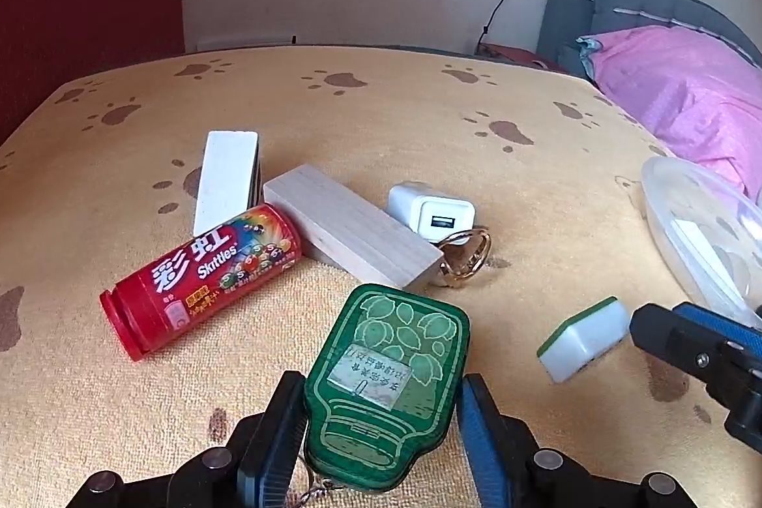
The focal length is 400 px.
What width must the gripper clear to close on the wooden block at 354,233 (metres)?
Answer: Maybe 0.034 m.
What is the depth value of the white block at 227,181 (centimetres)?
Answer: It's roughly 19.5 cm from the lens.
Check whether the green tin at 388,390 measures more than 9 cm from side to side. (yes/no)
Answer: No.
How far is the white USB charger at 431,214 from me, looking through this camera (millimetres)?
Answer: 179 mm from the camera.
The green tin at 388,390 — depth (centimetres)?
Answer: Somewhere near 11.0 cm.
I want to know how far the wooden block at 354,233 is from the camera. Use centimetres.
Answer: I'd say 17.1 cm.
